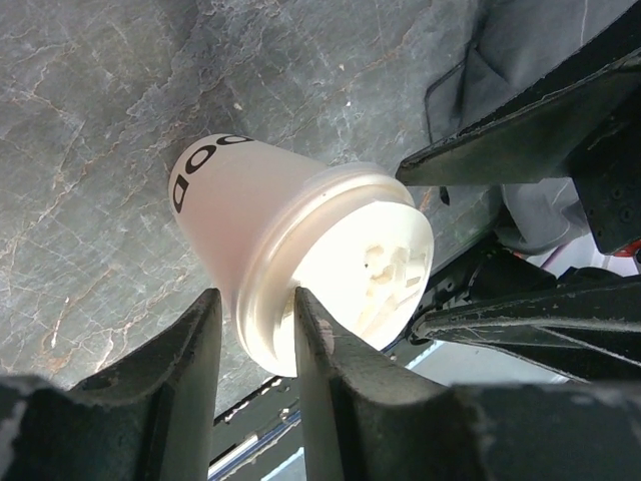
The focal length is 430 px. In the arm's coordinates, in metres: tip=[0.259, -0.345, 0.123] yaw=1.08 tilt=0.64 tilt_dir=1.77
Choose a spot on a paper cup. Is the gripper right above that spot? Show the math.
Paper cup: at (290, 222)
Spot straight below the gripper: (255, 295)
Gap right in the picture ~ 0.012 m
Gap up in the picture ~ 0.026 m
Picture right, in the arm's axes = (cos(yaw), sin(yaw)) = (cos(1.08), sin(1.08)) = (0.471, 0.882)
Picture up, in the arm's axes = (-sin(yaw), cos(yaw)) = (-0.882, 0.471)
Move = gap right * picture right + gap up * picture up = 0.012 * (0.471, 0.882) + 0.026 * (-0.882, 0.471) = (-0.017, 0.023) m
Goal = tip + move = (0.259, -0.345) + (-0.017, 0.023) = (0.242, -0.322) m
Distance to move = sqrt((-0.017)**2 + 0.023**2) = 0.029 m
Lined up (within 0.02 m)? 0.029 >= 0.02, so no
